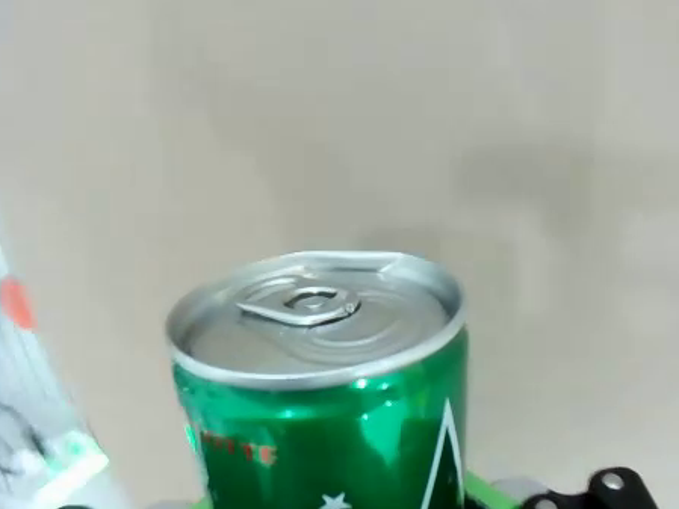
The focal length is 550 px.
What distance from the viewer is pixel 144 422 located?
24.9cm

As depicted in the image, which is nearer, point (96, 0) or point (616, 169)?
point (616, 169)

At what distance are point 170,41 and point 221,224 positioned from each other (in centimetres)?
7.2

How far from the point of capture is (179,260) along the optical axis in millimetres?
212

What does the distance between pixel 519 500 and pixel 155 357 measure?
178mm

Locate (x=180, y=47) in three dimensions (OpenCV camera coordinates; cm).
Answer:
(-5.8, -7.6, 18.3)

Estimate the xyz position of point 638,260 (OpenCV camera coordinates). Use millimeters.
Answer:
(96, 1, 157)

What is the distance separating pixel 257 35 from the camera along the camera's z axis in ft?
0.570

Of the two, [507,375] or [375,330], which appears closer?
[375,330]

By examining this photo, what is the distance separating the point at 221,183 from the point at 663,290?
15.8cm

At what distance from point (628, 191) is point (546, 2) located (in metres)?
0.063

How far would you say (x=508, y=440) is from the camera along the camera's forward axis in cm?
19.0

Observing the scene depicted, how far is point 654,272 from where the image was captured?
0.512ft

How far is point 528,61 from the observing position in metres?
0.150

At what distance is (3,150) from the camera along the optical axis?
227 mm

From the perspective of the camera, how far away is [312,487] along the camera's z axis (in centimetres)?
8.1

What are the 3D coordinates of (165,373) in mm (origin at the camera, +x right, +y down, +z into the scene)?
(-79, 53, 234)

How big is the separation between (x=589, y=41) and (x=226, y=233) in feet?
0.464

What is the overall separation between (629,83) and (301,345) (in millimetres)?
127

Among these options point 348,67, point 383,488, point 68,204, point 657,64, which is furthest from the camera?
point 68,204

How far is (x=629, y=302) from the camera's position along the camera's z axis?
6.36 inches

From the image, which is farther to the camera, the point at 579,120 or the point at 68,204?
the point at 68,204

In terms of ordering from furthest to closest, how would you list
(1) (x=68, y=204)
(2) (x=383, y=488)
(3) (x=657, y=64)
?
(1) (x=68, y=204), (3) (x=657, y=64), (2) (x=383, y=488)
